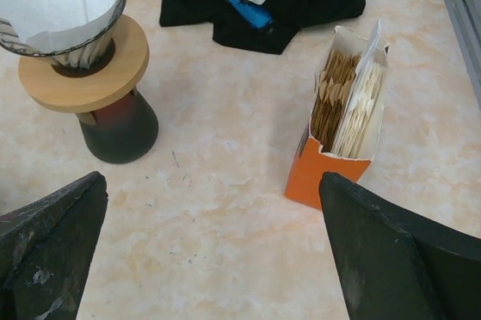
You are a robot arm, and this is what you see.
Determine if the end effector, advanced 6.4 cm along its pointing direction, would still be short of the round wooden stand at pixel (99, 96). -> yes
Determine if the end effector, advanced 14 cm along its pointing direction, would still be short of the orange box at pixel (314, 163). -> no
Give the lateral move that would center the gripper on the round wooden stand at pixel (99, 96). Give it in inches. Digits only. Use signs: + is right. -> -4.1
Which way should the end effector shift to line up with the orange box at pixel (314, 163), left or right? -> right
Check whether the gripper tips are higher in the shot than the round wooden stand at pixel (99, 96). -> no
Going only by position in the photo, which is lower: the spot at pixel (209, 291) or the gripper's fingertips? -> the spot at pixel (209, 291)
